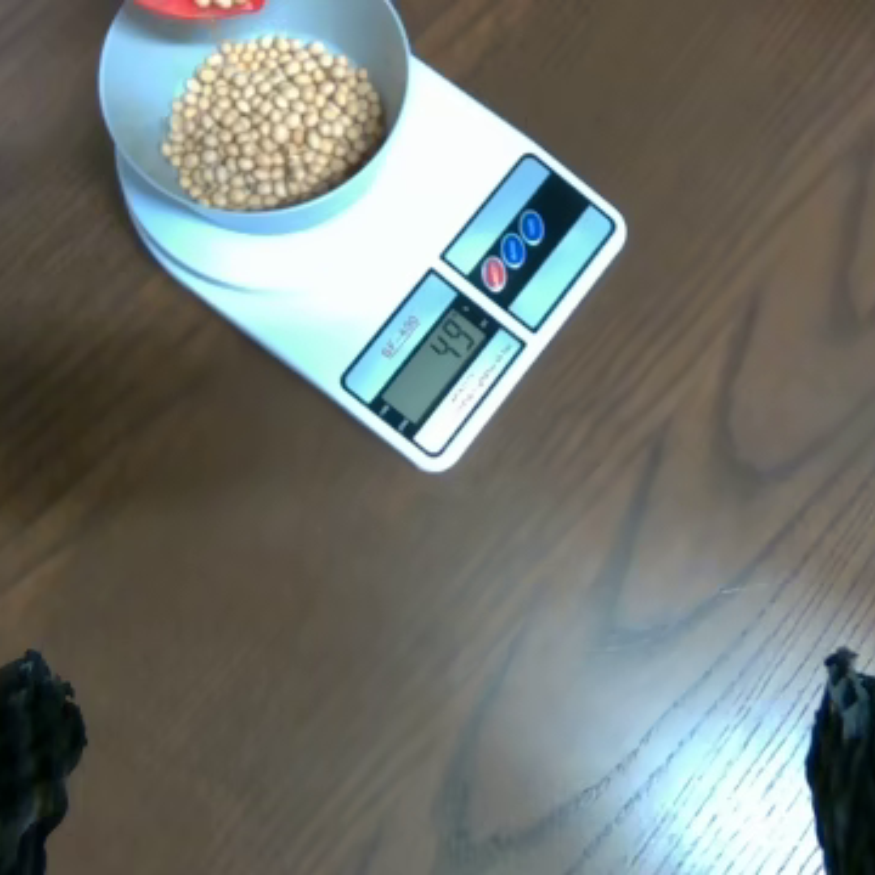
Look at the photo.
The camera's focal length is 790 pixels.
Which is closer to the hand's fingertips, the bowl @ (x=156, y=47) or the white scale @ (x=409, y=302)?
the white scale
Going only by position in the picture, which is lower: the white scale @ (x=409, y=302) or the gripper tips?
the gripper tips
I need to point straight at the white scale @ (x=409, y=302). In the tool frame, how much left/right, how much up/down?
left: 0.7 inches, then down: 1.2 inches
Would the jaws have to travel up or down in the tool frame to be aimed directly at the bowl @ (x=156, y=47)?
up
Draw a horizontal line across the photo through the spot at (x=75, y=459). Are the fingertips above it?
no
